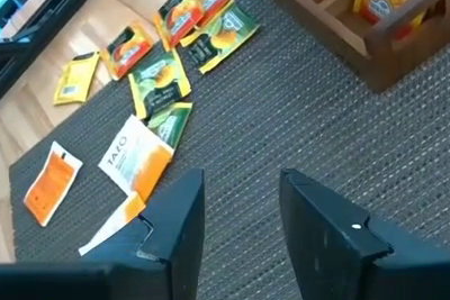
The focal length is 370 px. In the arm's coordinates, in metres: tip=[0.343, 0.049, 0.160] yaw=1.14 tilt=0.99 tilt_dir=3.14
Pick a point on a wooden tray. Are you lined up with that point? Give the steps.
Wooden tray: at (381, 58)
Spot straight below the gripper: (370, 262)
Offset right in the picture: about 0.039 m
Offset up in the picture: about 0.124 m
Picture right, in the arm's axes = (cos(yaw), sin(yaw)) = (cos(1.14), sin(1.14)) = (0.418, 0.909)
Picture up, in the arm's axes = (-sin(yaw), cos(yaw)) = (-0.909, 0.418)
Move = offset right * picture right + offset up * picture up = 0.039 * (0.418, 0.909) + 0.124 * (-0.909, 0.418) = (-0.096, 0.087) m
Target = tip + move = (0.343, 0.049) + (-0.096, 0.087) = (0.247, 0.136) m
Length of the move = sqrt((-0.096)^2 + 0.087^2) = 0.130 m
Lined up (within 0.02 m)? 0.130 >= 0.02, so no
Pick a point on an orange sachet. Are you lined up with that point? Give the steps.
Orange sachet: at (47, 191)
Spot straight below the gripper: (370, 262)
Offset right in the picture: about -0.329 m
Offset up in the picture: about 0.099 m
Picture right, in the arm's axes = (cos(yaw), sin(yaw)) = (cos(1.14), sin(1.14)) = (0.418, 0.909)
Picture up, in the arm's axes = (-sin(yaw), cos(yaw)) = (-0.909, 0.418)
Move = offset right * picture right + offset up * picture up = -0.329 * (0.418, 0.909) + 0.099 * (-0.909, 0.418) = (-0.228, -0.258) m
Target = tip + move = (0.343, 0.049) + (-0.228, -0.258) = (0.115, -0.209) m
Length of the move = sqrt((-0.228)^2 + (-0.258)^2) = 0.344 m
Lined up (within 0.02 m)? 0.344 >= 0.02, so no
